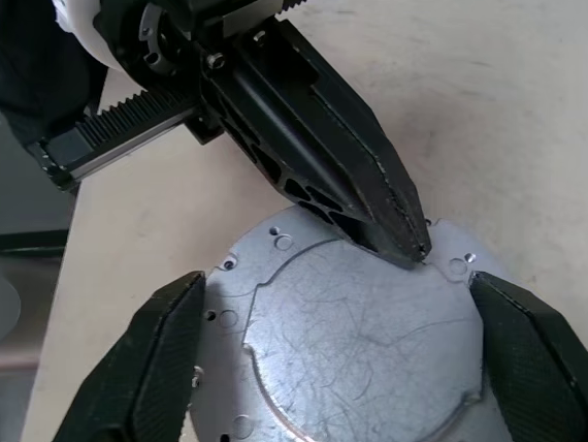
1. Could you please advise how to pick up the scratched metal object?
Grip it firmly by its outer edges.
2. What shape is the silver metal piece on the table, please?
Round
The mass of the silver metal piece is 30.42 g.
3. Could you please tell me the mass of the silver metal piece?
30.42 g
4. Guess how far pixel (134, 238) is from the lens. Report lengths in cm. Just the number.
15.9
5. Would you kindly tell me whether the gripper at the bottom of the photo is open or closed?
Open
